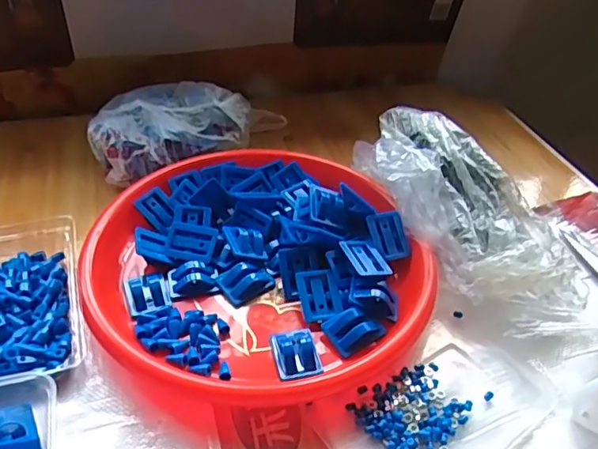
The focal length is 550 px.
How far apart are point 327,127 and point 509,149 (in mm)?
237

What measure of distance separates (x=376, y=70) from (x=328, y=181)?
314mm

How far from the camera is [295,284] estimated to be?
0.479m

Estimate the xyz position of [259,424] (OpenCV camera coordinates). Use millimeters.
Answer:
(-28, 143, 393)

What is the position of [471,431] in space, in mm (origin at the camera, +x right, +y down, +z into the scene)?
(126, 150, 401)

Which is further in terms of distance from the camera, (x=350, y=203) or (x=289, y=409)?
(x=350, y=203)

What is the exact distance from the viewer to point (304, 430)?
0.394 m

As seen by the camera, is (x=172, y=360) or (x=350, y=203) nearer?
(x=172, y=360)

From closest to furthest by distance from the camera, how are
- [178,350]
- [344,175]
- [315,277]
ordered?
[178,350] < [315,277] < [344,175]

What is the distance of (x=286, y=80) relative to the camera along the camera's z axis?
0.785m

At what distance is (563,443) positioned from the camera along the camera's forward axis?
39.2 centimetres

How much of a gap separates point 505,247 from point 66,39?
0.560m

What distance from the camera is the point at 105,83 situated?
2.386 ft

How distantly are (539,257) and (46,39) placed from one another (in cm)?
60.2

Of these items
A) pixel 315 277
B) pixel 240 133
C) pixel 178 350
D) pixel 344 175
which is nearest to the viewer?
pixel 178 350

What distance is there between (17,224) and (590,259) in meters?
0.564

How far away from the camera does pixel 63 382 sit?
413mm

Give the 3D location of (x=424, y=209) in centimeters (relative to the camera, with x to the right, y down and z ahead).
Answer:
(10.6, -1.3, 46.5)

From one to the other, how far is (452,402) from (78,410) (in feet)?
0.890

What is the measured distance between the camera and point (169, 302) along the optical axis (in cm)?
47.0

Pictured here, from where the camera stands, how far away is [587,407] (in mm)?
394

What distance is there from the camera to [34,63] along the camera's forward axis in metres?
0.680

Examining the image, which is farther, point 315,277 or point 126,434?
point 315,277
